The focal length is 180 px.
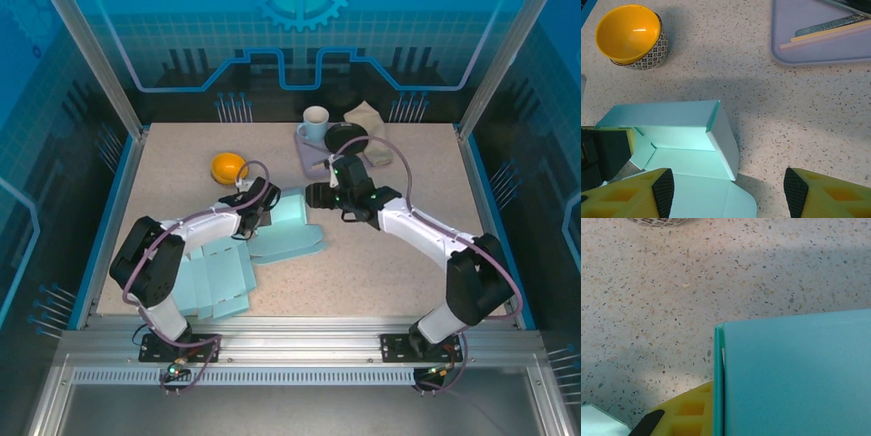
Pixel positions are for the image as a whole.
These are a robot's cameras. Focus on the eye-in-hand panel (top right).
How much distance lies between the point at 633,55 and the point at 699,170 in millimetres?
244

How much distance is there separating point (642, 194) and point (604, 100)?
39.9 centimetres

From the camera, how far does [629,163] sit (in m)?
0.307

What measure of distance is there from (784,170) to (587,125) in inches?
15.73

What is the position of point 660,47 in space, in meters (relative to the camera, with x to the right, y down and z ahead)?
(-0.114, -0.109, 0.304)

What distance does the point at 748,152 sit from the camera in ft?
0.813

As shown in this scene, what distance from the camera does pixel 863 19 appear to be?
9.63 inches

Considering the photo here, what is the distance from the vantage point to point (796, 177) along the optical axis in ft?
0.257

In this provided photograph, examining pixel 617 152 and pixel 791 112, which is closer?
pixel 617 152

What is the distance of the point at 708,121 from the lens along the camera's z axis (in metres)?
0.168

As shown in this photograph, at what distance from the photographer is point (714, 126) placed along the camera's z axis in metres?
0.168

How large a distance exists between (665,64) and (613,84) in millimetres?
136

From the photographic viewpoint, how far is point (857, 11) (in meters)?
0.246

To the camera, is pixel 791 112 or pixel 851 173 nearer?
pixel 851 173

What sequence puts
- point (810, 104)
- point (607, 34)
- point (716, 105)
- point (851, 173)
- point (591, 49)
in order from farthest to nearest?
point (591, 49) > point (607, 34) > point (810, 104) > point (851, 173) > point (716, 105)

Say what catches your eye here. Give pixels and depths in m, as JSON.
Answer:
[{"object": "lavender tray", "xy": [817, 45], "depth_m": 0.259}]

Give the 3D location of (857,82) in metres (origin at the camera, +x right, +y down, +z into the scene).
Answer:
(0.171, -0.037, 0.230)

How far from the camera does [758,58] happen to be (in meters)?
0.289
